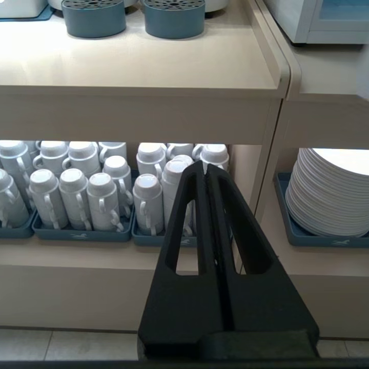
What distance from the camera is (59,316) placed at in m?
1.038

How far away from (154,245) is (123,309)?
25.8cm

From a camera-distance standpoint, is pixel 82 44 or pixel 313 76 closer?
pixel 313 76

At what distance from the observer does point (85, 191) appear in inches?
32.84

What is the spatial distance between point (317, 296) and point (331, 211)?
10.00 inches

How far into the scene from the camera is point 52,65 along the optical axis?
541 mm

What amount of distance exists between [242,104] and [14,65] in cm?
37.2

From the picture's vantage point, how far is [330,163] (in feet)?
2.532

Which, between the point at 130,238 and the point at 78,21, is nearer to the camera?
the point at 78,21

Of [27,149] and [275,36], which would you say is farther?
[27,149]

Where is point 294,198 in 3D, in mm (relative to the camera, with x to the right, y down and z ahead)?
(302, 39, 930)

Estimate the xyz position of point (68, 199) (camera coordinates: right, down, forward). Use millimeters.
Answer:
(-294, 37, 840)

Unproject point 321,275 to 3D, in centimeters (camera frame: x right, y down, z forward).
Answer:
(34.6, 23.2, 85.3)

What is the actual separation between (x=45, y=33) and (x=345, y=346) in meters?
1.237

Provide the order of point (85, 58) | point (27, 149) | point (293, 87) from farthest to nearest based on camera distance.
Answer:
point (27, 149)
point (85, 58)
point (293, 87)

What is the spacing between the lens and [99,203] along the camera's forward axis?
0.819m

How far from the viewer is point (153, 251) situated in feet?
2.917

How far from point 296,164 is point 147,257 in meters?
0.465

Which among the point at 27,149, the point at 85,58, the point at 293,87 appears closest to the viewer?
the point at 293,87

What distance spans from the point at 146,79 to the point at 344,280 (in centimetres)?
71.7

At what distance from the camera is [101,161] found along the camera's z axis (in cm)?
89.5

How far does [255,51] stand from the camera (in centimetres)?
59.3

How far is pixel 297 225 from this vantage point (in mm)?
945
